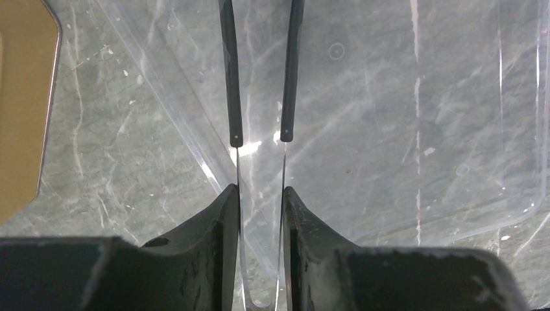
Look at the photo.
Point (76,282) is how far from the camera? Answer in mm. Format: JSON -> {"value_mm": 32}
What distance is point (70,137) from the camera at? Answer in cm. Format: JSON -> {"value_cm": 21.8}
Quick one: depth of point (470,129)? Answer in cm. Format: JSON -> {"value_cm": 21.9}
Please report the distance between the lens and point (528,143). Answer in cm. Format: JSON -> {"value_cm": 22.6}
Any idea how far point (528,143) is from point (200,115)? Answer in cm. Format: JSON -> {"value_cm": 26.4}
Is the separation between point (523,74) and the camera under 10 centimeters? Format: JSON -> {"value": false}
